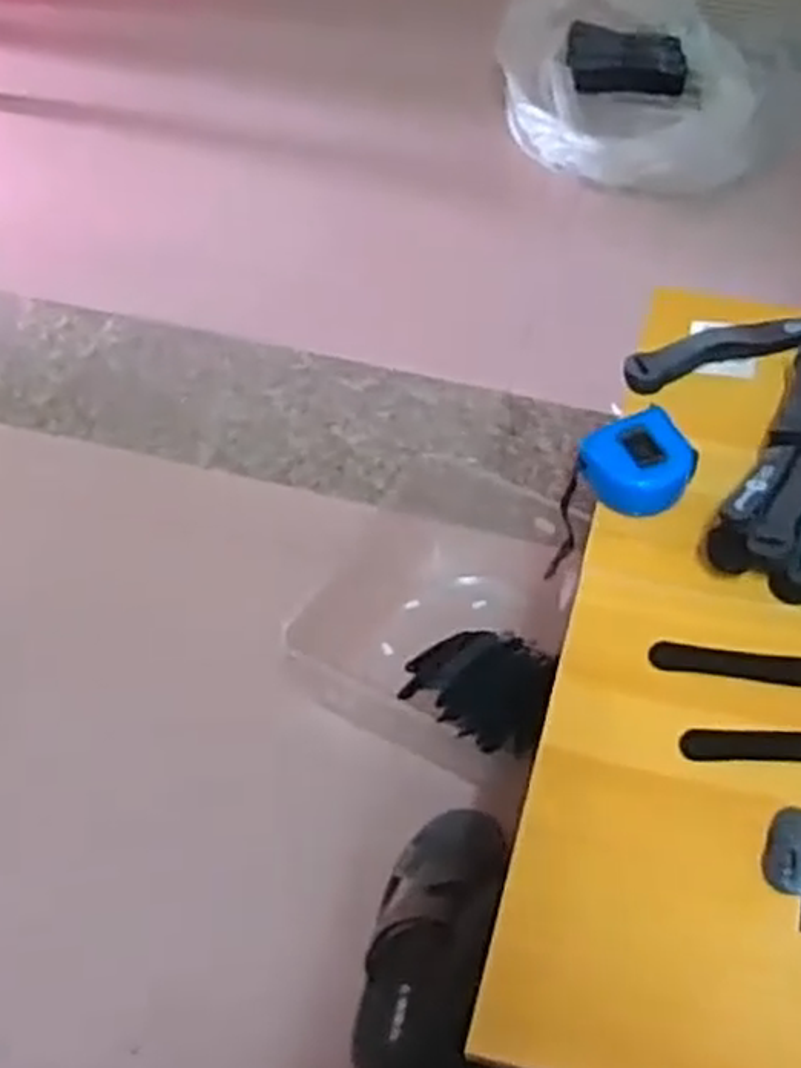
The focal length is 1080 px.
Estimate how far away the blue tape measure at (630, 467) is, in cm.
73.0
